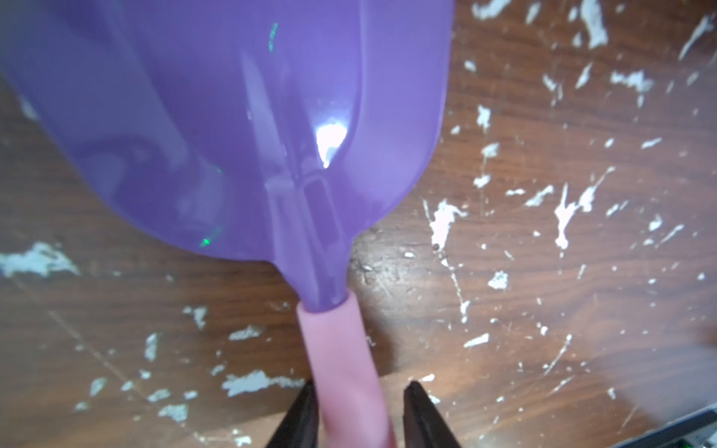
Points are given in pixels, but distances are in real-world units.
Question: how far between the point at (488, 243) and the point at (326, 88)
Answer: About 77 mm apart.

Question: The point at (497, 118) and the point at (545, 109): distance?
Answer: I'd say 19 mm.

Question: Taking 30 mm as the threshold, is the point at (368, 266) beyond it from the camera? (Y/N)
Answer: Y

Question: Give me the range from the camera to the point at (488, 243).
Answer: I'd estimate 96 mm.

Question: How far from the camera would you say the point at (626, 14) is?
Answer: Maybe 79 mm.

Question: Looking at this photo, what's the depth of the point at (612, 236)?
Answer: Maybe 117 mm.

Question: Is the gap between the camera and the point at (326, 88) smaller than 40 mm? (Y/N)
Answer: N

